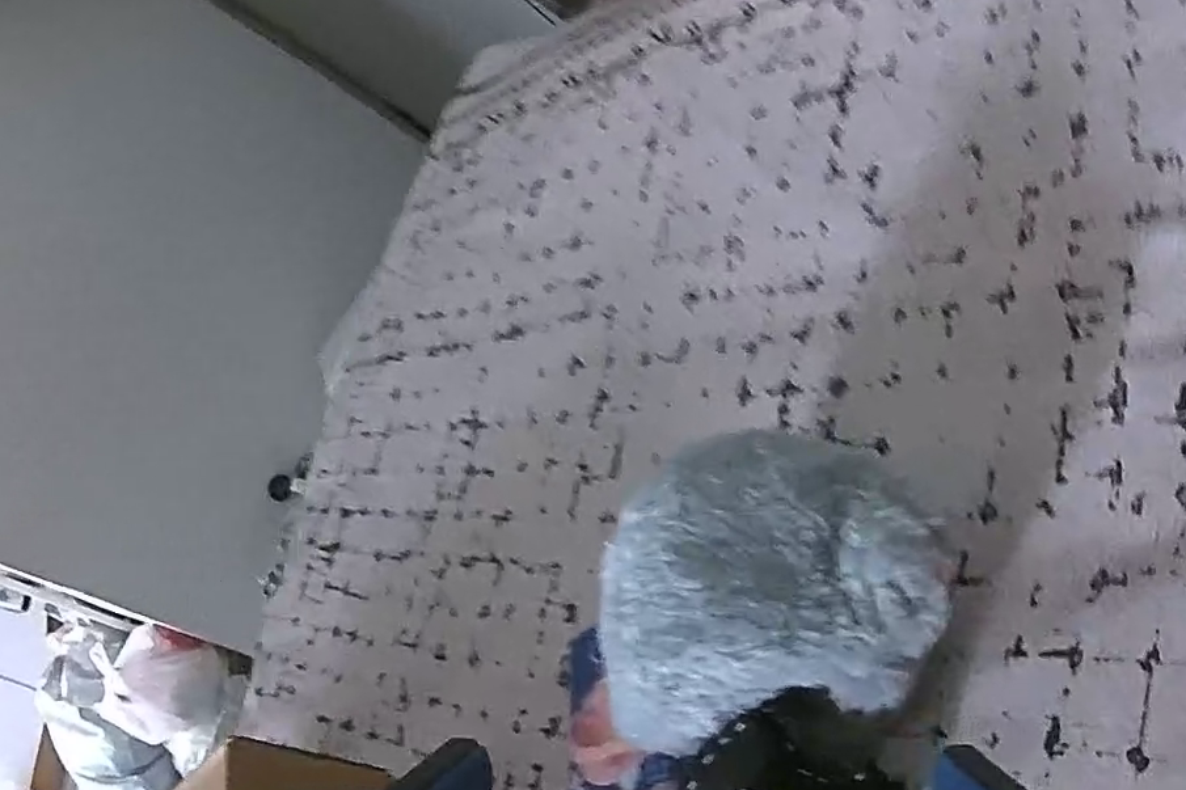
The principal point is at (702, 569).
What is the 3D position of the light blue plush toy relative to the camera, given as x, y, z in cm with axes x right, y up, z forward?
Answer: (1.2, -0.9, 21.5)
